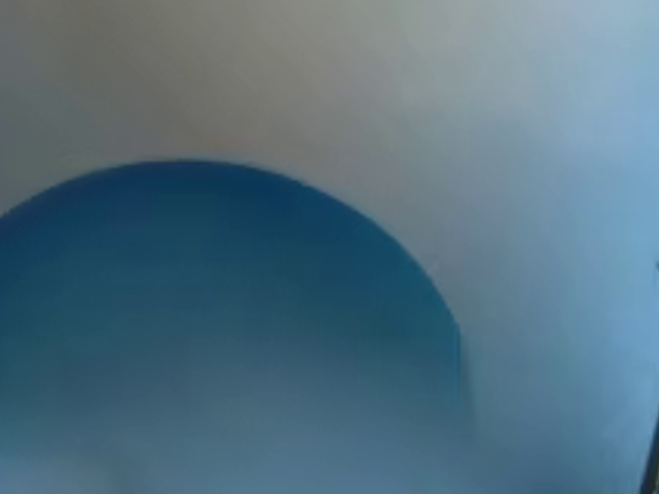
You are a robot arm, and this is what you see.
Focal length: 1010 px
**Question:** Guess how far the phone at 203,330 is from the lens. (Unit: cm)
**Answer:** Approximately 7.2 centimeters.

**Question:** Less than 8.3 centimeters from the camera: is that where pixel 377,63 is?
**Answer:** yes

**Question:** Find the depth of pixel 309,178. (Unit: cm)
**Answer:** 6.9 centimeters, roughly.

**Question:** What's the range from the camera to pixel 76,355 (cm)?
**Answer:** I'd estimate 7.1 centimeters.

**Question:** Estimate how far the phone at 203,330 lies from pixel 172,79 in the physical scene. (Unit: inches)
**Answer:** 0.7 inches or so.

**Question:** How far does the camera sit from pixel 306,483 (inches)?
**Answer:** That's 3.0 inches.

